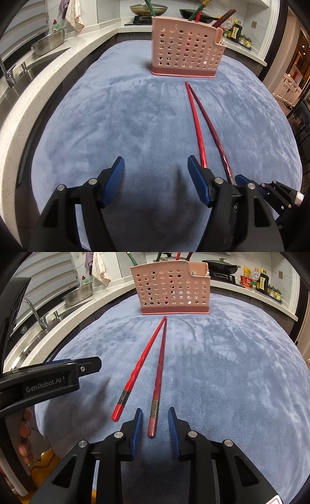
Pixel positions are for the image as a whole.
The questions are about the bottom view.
> Depth of the darker chopstick at (159, 376) from the viewer?
It's about 15.1 cm away.
> depth from camera for the white kitchen counter at (73, 313)
34.4 cm from the camera.
> Is the camera closer to the spot at (235, 435) than to the pink holder at (170, 288)?
yes
